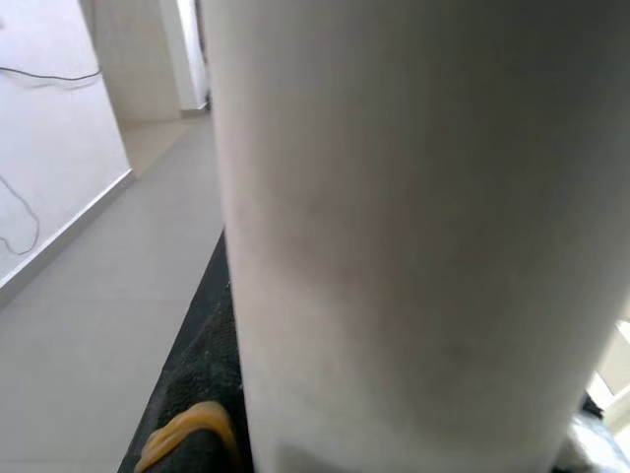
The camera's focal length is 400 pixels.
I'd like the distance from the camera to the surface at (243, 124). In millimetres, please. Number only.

52

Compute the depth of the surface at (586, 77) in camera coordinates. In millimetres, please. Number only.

41

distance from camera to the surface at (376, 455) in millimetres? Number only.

62

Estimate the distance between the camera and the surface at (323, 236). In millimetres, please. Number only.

51

